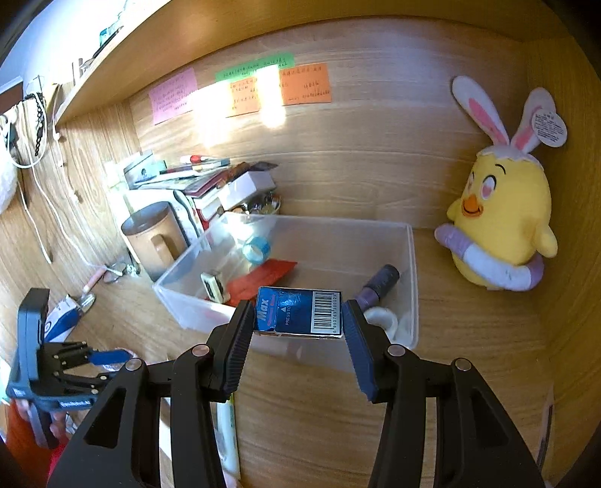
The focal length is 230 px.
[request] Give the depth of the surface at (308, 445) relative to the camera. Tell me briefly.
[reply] The surface at (308, 445) has a depth from the camera of 0.140 meters.
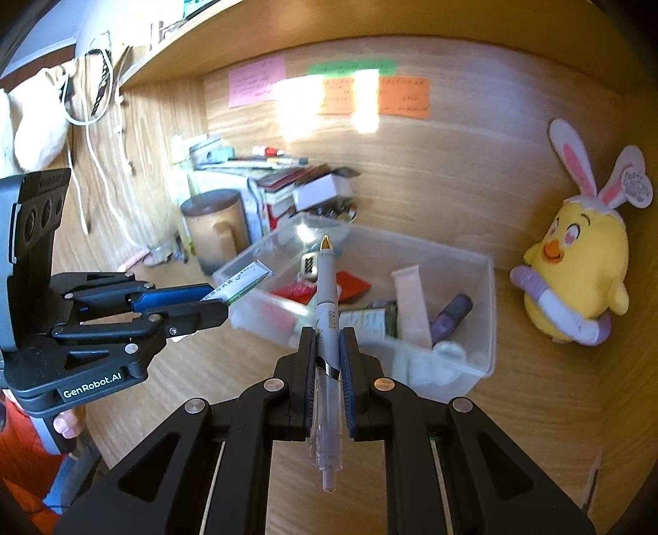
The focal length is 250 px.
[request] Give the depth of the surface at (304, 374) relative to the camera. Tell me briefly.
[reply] The surface at (304, 374) has a depth from the camera of 0.085 meters.
